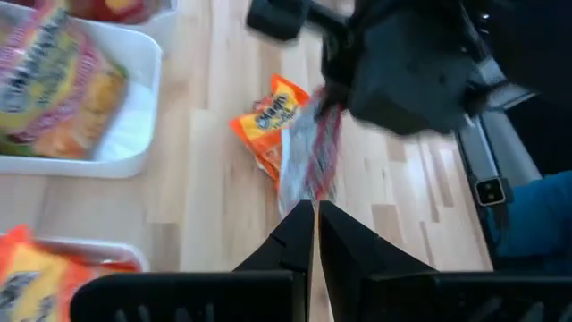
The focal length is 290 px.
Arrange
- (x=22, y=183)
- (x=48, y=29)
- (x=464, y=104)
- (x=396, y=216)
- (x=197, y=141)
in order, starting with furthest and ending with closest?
(x=396, y=216)
(x=197, y=141)
(x=22, y=183)
(x=48, y=29)
(x=464, y=104)

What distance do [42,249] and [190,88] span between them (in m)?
0.247

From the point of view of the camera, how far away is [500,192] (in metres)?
0.486

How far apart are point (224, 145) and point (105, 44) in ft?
0.543

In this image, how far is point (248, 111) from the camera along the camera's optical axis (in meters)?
0.406

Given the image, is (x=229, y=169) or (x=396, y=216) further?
(x=396, y=216)

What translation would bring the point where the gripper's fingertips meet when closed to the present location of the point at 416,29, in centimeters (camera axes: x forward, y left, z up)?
(4.0, -5.6, 8.9)

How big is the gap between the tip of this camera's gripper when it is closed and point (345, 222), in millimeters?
26

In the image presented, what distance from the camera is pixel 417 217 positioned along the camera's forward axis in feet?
1.508

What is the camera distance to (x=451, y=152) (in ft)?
1.811

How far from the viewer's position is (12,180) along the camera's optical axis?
10.76 inches

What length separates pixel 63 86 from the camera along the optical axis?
246mm

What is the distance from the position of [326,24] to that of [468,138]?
7.819 feet

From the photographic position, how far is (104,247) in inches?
8.80

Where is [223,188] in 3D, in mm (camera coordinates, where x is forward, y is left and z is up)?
(353, 79, -30)

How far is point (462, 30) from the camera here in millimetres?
154

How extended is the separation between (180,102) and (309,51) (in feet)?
0.803

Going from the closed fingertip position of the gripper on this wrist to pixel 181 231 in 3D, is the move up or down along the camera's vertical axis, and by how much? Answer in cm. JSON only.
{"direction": "down", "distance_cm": 5.5}

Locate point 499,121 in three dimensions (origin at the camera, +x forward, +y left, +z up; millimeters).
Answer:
(2441, -1792, 363)

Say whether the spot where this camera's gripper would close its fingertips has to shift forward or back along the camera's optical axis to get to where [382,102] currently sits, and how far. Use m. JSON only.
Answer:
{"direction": "forward", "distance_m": 0.036}

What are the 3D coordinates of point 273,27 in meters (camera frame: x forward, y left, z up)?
(0.169, 0.009, 0.080)

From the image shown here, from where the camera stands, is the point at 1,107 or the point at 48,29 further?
the point at 48,29

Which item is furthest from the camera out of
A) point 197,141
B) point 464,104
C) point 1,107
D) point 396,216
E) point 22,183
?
point 396,216

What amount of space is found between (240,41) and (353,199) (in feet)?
0.969

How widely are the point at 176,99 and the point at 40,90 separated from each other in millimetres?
155

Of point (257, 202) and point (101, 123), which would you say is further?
point (257, 202)

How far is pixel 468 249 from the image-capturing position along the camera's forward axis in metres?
0.479
